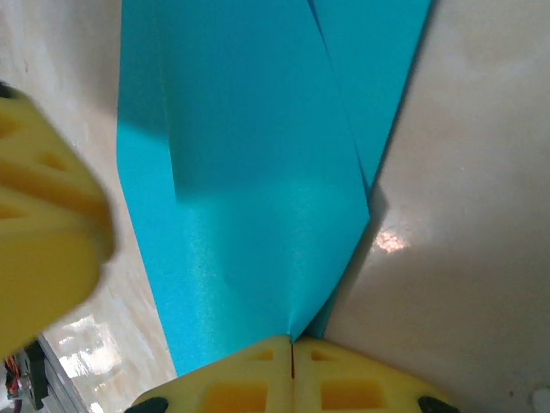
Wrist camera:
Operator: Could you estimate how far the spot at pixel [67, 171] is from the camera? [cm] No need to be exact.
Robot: 7 centimetres
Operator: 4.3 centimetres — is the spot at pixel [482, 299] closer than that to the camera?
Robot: no
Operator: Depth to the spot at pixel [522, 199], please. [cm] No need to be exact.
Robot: 5 centimetres
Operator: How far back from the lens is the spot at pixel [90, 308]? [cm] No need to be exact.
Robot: 20 centimetres
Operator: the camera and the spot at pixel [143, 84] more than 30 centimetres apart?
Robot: no
